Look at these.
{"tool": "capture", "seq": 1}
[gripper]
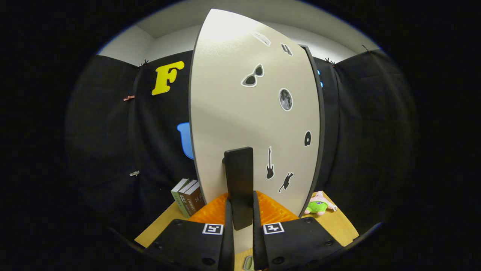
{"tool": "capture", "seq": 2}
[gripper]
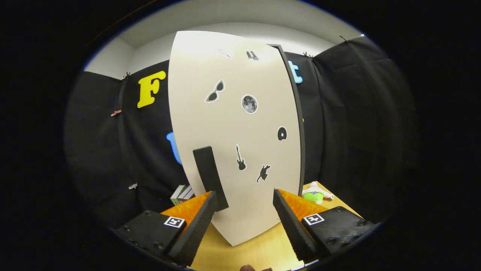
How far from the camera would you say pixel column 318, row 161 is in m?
1.077 m
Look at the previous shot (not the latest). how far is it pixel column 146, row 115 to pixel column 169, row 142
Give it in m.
0.297 m
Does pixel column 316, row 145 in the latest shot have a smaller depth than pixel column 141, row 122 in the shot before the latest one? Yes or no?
no
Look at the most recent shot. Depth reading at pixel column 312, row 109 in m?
0.950 m
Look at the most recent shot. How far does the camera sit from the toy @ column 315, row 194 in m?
0.610 m
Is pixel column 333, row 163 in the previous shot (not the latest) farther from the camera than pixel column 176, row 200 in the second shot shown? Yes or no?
yes
